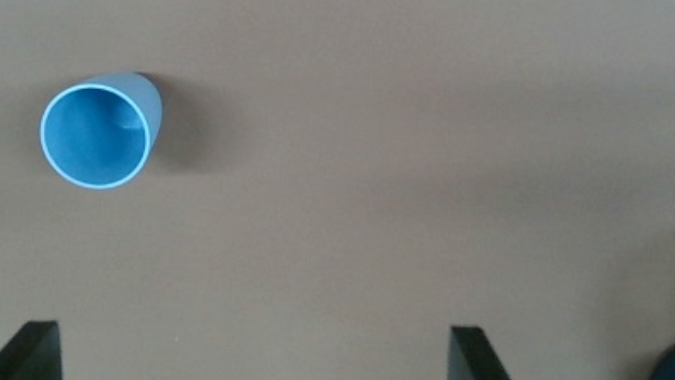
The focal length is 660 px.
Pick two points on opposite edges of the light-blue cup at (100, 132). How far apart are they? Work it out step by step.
Real size ≈ 8.3 cm
Edges: (100, 75), (100, 188)
Apparent size = 188 − 75 = 113 px
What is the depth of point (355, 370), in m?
0.641
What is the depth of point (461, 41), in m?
0.564
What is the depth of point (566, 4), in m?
0.557
